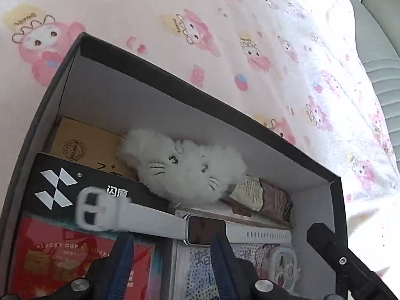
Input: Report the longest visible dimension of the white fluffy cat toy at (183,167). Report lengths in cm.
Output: 10.5 cm.
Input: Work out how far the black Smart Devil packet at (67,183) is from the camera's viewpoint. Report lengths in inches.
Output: 5.9 in.
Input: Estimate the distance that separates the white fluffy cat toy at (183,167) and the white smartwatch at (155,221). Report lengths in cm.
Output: 4.3 cm.
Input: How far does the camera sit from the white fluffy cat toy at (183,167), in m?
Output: 0.173 m.
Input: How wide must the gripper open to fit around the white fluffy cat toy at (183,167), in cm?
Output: 5.0 cm.
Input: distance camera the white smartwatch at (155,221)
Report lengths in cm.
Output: 16.3 cm.
